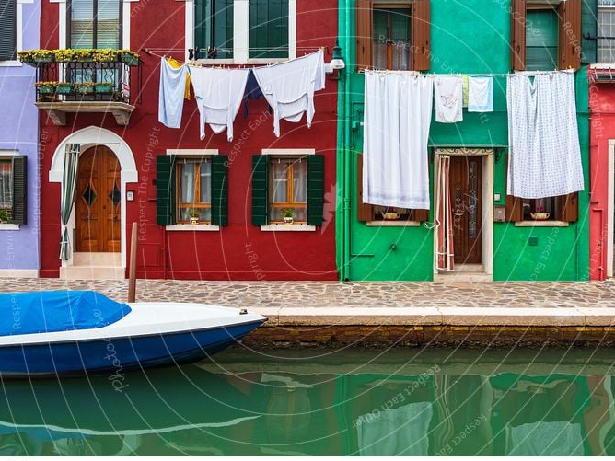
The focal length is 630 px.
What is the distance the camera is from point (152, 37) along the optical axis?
42.9 ft

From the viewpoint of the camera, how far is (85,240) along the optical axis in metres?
13.6

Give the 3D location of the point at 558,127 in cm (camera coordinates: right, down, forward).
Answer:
(495, -203, 1220)

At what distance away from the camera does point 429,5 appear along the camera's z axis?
12582 millimetres

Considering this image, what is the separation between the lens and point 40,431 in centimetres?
685

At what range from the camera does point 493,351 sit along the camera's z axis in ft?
29.5

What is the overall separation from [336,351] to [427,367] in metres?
1.35

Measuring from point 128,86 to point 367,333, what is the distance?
7188 millimetres

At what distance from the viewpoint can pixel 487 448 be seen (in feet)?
20.4

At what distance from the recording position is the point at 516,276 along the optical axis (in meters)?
12.6

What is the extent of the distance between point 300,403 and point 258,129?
692 centimetres

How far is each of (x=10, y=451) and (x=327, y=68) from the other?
28.8 feet

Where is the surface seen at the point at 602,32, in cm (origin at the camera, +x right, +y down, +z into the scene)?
(605, -406, 1266)

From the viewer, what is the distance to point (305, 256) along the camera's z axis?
1291 centimetres

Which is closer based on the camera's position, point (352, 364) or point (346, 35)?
point (352, 364)

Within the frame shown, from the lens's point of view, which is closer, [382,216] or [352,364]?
[352,364]

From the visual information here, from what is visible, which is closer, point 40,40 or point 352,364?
point 352,364

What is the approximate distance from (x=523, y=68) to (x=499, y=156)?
6.06 feet

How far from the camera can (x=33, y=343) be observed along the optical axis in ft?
24.6

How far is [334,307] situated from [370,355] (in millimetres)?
1008

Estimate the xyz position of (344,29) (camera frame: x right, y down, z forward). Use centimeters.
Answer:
(76, -409, 1278)
